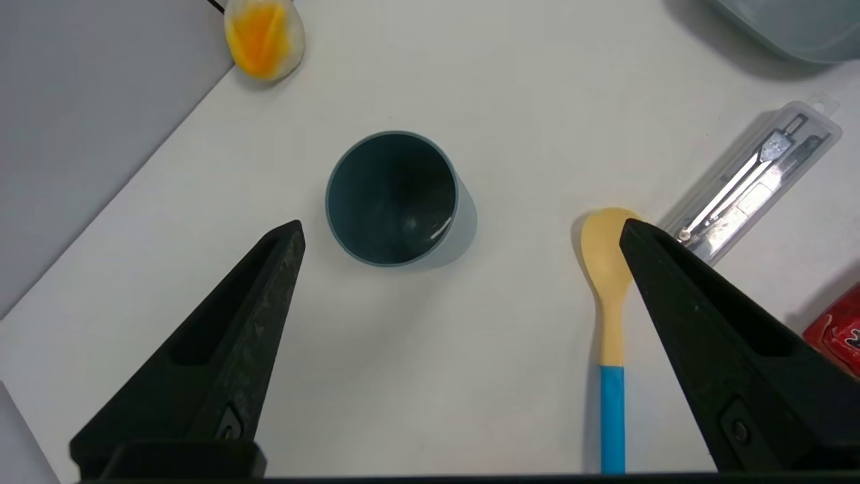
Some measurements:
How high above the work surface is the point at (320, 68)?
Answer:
0.0 centimeters
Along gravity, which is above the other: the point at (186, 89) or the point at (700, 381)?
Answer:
the point at (700, 381)
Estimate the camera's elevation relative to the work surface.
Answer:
31.6 centimeters
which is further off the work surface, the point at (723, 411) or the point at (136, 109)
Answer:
the point at (723, 411)
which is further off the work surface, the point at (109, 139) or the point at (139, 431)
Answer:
the point at (139, 431)
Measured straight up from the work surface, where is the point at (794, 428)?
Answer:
23.6 centimeters
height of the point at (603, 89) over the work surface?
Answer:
0.0 centimeters
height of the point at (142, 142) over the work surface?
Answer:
1.5 centimeters
